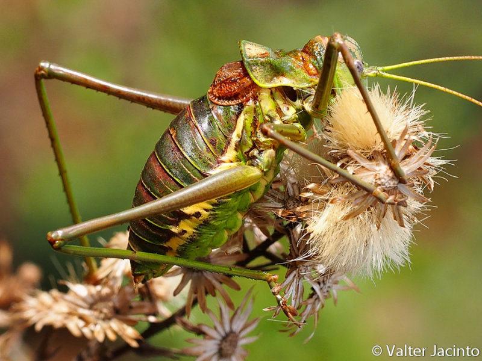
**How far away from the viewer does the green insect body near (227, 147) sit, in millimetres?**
~69 mm

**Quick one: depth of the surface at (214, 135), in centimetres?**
~7 cm

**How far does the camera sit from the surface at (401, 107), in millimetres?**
~65 mm

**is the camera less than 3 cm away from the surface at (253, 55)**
no

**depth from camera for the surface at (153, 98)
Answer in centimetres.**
~8 cm

